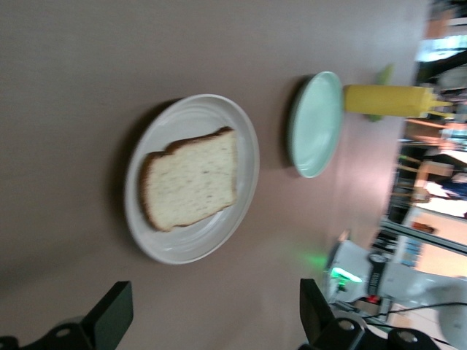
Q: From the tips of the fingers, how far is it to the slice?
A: 17.5 cm.
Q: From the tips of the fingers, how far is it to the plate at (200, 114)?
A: 21.3 cm.
